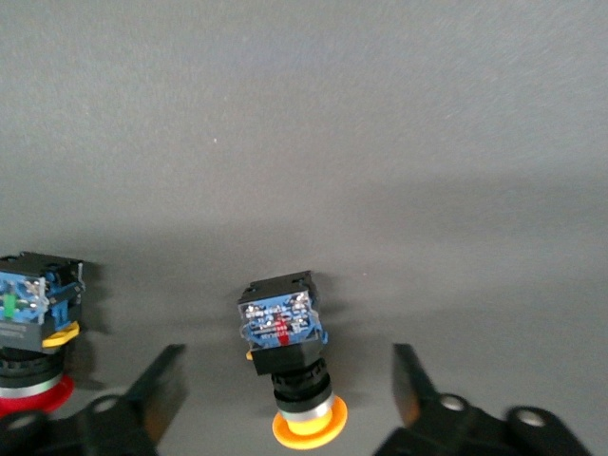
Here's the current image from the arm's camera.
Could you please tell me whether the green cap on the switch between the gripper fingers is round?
It's round, but yellow rather than green.
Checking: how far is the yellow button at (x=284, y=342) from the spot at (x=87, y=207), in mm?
Around 122 mm.
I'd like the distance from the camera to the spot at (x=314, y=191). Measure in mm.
Around 181 mm.
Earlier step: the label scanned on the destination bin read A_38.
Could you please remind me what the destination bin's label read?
The destination bin's label read A_38.
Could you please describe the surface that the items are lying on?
A plain grey surface
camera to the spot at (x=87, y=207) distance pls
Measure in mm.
Around 188 mm.
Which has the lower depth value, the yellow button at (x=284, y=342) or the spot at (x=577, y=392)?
The yellow button at (x=284, y=342).
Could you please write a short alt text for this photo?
Two push-button switches lie near the black fingers of a gripper.
